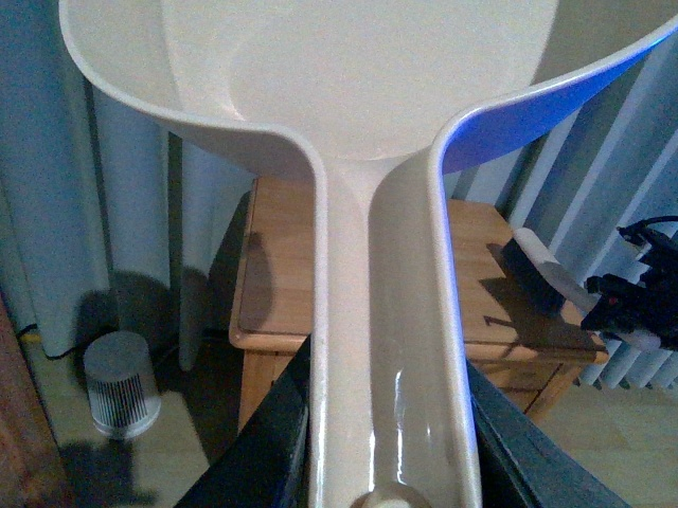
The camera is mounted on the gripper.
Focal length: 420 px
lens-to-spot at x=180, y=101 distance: 7 in
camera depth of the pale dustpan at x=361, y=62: 7 in
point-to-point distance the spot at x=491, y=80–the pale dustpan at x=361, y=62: 2 in
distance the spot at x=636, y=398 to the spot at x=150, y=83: 57 in
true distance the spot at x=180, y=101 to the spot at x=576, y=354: 22 in
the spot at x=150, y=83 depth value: 7 in
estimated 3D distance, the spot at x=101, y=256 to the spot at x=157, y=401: 13 in
